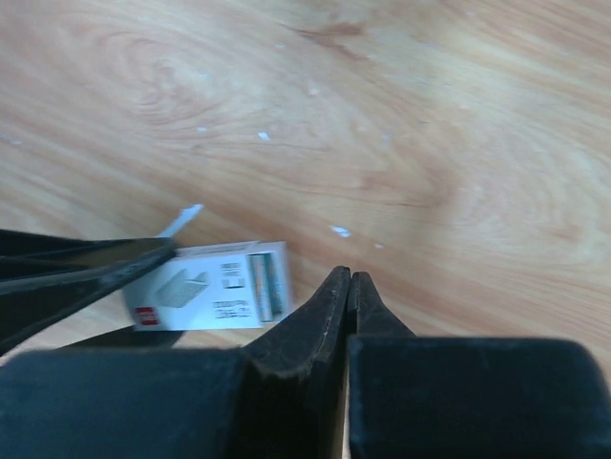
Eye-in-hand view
How far must the arm move sideways so the gripper is aligned with the box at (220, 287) in inches?
Answer:
left 1.9 inches
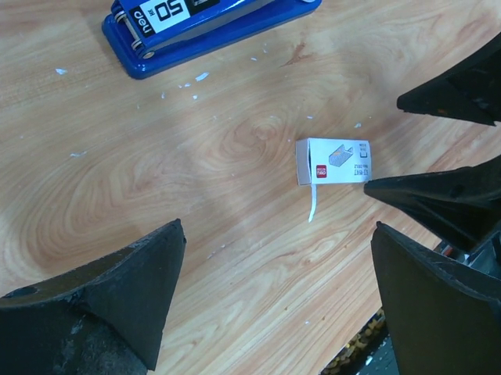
How far must the arm move sideways so the gripper is aligned with the small white box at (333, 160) in inches?
Answer:
right 1.4 inches
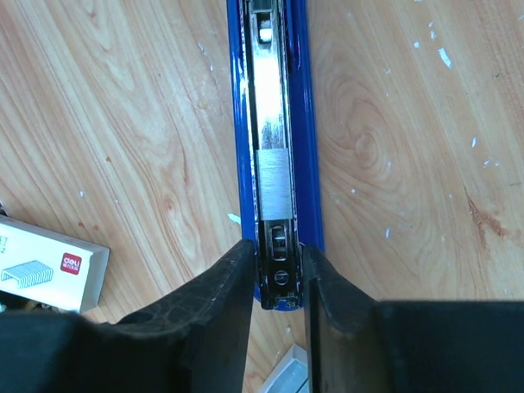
How far must the arm move sideways so the gripper is aligned with the white box at (25, 261) in inches?
Answer:
left 4.3 inches
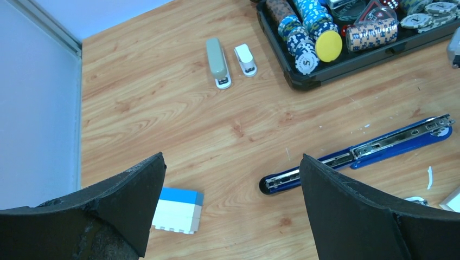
How far must the arm move sideways so the gripper is aligned with the white-and-blue block in inches?
Answer:
left 3.2 inches
